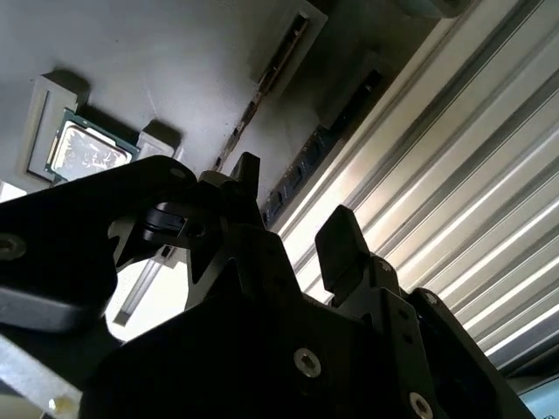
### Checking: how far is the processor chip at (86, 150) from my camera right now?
16.5 cm from the camera.

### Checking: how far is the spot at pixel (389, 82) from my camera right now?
13.9 cm from the camera.

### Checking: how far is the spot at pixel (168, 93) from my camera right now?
16.3 cm from the camera.

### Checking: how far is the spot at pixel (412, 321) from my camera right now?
9.1 cm from the camera.

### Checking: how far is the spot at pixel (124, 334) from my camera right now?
26.3 cm from the camera.

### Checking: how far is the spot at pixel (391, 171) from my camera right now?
19.2 cm from the camera.

